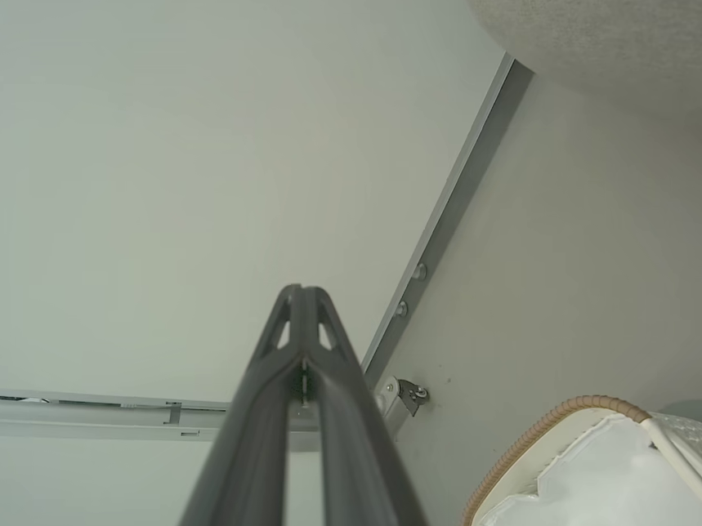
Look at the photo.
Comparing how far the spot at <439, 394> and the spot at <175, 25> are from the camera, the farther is the spot at <439, 394>.
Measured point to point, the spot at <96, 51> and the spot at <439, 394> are 78.7 centimetres apart.
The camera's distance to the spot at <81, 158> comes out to 53.7 centimetres.
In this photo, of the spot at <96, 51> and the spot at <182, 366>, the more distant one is the spot at <182, 366>.
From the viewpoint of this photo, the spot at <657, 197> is 49.2 centimetres away.
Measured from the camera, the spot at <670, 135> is 48.7 centimetres away.
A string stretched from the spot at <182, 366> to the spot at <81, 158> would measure 45.8 centimetres.
